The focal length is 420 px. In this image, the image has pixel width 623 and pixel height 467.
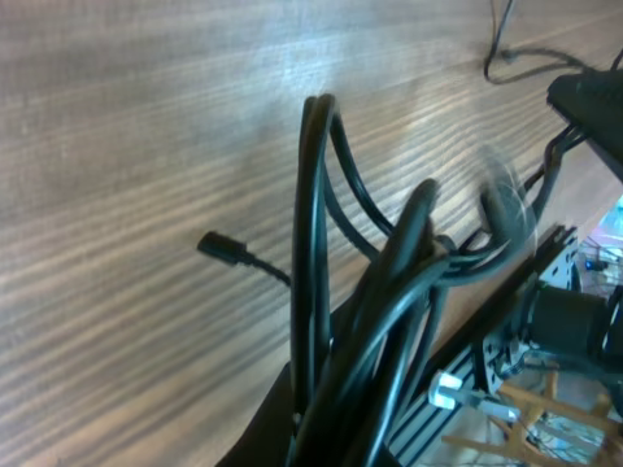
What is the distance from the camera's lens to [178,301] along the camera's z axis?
210mm

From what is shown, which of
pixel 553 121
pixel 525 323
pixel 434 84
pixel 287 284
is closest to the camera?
pixel 287 284

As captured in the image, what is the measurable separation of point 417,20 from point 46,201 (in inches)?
10.24

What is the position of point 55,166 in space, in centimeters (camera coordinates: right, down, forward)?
(-10.3, -2.7, 17.0)

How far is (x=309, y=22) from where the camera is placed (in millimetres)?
238

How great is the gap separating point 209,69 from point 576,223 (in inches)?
20.88

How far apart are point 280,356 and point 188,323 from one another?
0.218 ft

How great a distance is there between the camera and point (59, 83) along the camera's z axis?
16.7cm

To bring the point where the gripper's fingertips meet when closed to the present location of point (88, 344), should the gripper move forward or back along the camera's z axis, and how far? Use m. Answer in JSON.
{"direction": "forward", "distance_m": 0.091}

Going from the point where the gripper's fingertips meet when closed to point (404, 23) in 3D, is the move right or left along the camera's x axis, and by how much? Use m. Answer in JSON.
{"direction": "right", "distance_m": 0.063}

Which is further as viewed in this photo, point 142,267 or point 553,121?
point 553,121

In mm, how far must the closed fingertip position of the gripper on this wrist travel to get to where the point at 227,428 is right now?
171

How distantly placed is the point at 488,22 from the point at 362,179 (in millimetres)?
196

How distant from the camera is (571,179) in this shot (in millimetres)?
513

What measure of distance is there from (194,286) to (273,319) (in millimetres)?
56

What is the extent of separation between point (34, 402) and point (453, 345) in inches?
12.33

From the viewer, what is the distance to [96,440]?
19.4 cm

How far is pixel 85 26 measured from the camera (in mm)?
169

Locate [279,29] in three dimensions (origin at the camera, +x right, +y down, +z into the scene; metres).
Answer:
(-0.017, -0.110, 0.226)

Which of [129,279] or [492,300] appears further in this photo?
[492,300]

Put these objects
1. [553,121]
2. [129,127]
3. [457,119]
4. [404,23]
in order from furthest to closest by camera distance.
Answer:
[553,121] → [457,119] → [404,23] → [129,127]

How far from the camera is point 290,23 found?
23.0 centimetres

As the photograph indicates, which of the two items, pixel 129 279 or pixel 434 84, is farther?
pixel 434 84

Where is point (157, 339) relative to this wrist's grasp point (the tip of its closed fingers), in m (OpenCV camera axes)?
(-0.076, 0.018, 0.111)

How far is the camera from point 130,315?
0.197 metres

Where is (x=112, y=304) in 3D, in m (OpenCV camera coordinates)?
(-0.090, 0.032, 0.190)

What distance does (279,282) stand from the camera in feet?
0.815
